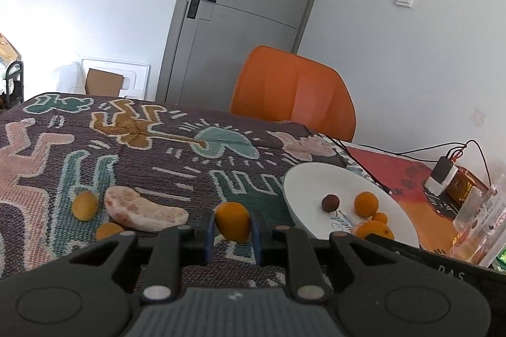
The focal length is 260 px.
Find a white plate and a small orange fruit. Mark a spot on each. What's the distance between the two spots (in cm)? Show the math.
White plate: at (311, 181), depth ≈ 35.7 cm
Small orange fruit: at (232, 219), depth ≈ 13.4 cm
Difference in the image plane ≈ 10.9 cm
Depth difference = 35.7 - 13.4 = 22.3 cm
Distance = √(difference in the image plane² + depth difference²) = √(10.9² + 22.3²) = 24.8 cm
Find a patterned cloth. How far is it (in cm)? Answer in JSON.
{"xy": [21, 173], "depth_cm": 23.0}
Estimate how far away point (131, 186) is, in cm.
28.2
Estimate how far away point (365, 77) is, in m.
1.146
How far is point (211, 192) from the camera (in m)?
0.317
